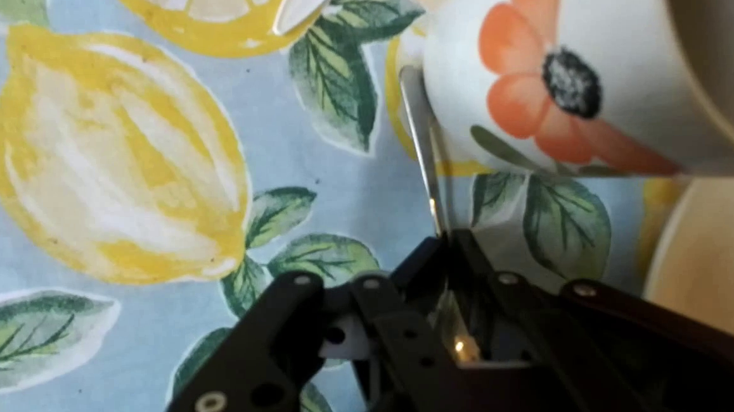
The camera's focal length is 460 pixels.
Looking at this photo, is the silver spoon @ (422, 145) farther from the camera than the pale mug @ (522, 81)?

yes

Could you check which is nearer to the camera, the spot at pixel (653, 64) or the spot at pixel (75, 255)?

the spot at pixel (653, 64)

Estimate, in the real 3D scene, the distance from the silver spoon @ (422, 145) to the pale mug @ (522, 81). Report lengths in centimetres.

6.4 centimeters

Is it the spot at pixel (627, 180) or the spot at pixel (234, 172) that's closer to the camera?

the spot at pixel (234, 172)

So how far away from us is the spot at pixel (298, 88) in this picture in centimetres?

15.7 centimeters

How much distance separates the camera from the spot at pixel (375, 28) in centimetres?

16.2 centimeters

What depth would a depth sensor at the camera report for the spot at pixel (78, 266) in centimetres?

14.4 centimeters

